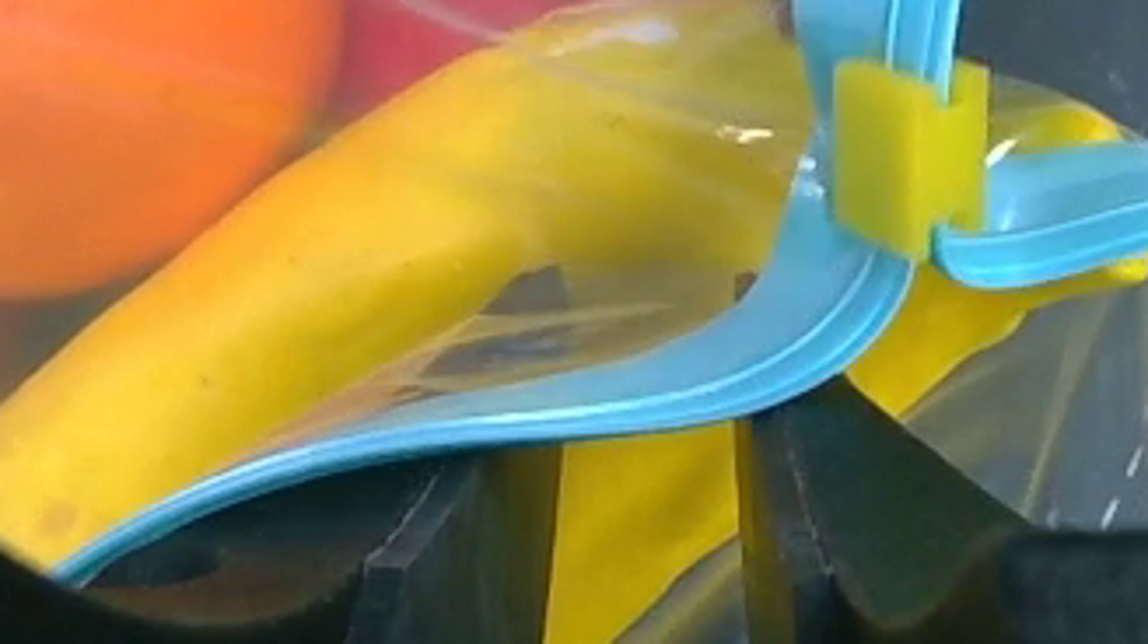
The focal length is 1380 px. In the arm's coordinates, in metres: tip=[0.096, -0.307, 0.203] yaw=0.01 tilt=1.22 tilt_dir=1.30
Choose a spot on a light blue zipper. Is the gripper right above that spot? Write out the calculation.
Light blue zipper: at (1065, 215)
Going straight down, the gripper lands at: (645, 302)
Error right in the image ≈ 0.005 m
Error up in the image ≈ 0.002 m
Image right, in the arm's axes = (cos(yaw), sin(yaw)) = (cos(0.01), sin(0.01)) = (1.000, 0.010)
Image up, in the arm's axes = (-sin(yaw), cos(yaw)) = (-0.010, 1.000)
Move = error right × image right + error up × image up = 0.005 × (1.000, 0.010) + 0.002 × (-0.010, 1.000) = (0.005, 0.002) m
Target = tip + move = (0.096, -0.307) + (0.005, 0.002) = (0.101, -0.305) m
Distance to move = √(0.005² + 0.002²) = 0.005 m
Lined up (within 0.02 m)? 0.005 < 0.02, so yes
